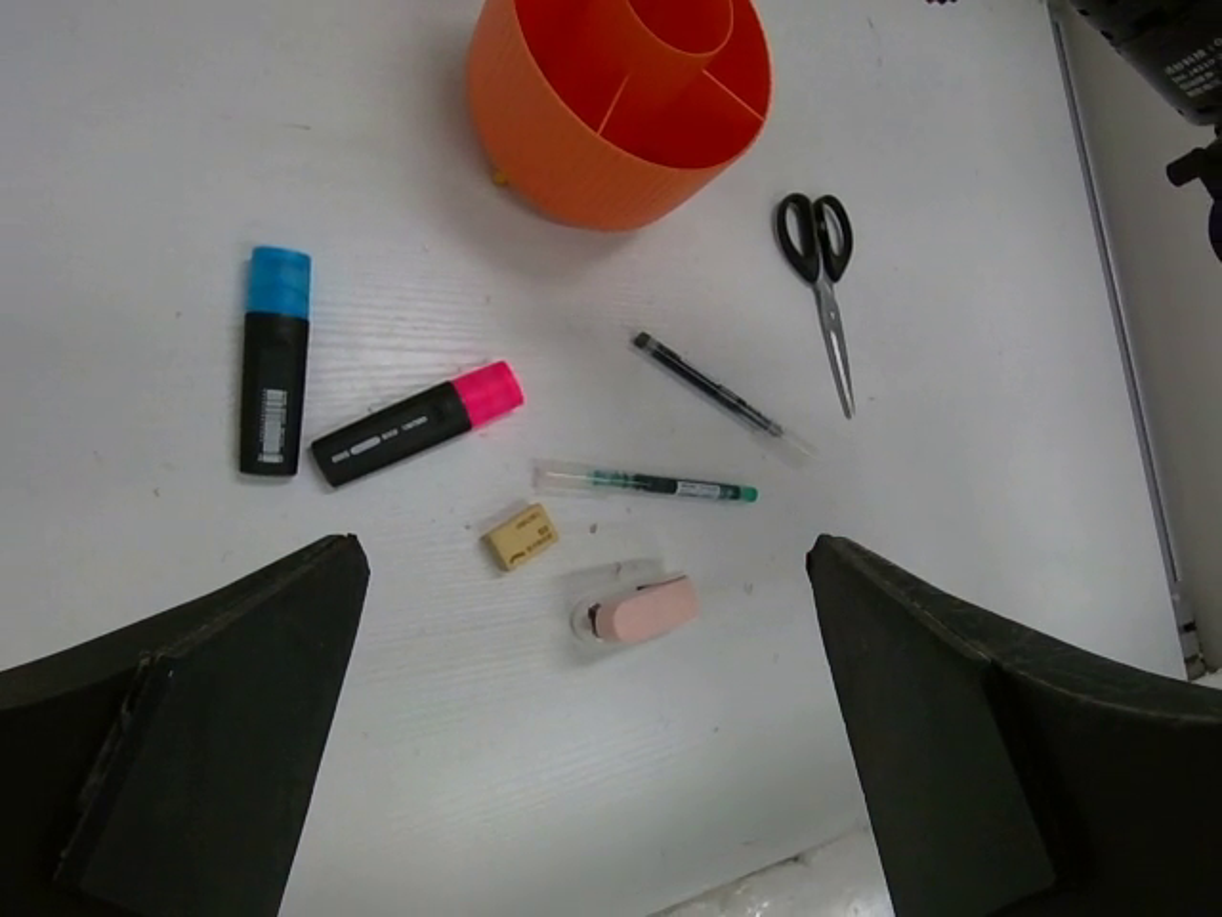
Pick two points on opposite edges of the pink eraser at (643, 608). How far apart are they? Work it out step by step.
Physical size ≈ 2.4 cm
Endpoints: (637, 593), (655, 637)
Apparent size = √((655 − 637)² + (637 − 593)²) = 48 px
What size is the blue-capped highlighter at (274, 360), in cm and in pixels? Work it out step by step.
Physical size ≈ 10.4 cm
Endpoints: (269, 475), (280, 248)
Apparent size = √((280 − 269)² + (475 − 248)²) = 227 px
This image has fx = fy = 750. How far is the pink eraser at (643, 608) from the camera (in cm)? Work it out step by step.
Distance from the camera = focal length × physical size / apparent size = 750 × 2.4 / 48 = 37.5 cm
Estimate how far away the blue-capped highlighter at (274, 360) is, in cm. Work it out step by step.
Distance from the camera = focal length × physical size / apparent size = 750 × 10.4 / 227 = 34.4 cm
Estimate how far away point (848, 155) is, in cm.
55.2
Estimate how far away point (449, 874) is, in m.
0.347
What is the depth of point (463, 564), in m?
0.373
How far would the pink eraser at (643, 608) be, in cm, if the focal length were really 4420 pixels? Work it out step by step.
Distance from the camera = focal length × physical size / apparent size = 4420 × 2.4 / 48 = 221.0 cm
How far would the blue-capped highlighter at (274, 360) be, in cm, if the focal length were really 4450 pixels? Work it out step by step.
Distance from the camera = focal length × physical size / apparent size = 4450 × 10.4 / 227 = 203.9 cm
